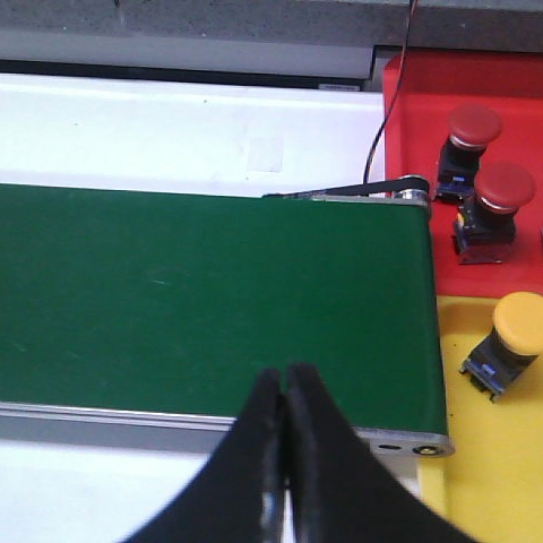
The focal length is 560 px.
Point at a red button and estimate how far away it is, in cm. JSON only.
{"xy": [476, 125], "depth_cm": 39.3}
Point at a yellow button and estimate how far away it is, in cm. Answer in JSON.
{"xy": [528, 322], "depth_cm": 30.7}
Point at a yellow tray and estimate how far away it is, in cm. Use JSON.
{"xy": [518, 483], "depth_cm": 33.3}
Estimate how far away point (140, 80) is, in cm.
54.1
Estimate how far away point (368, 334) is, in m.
0.32
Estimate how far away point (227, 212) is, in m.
0.36
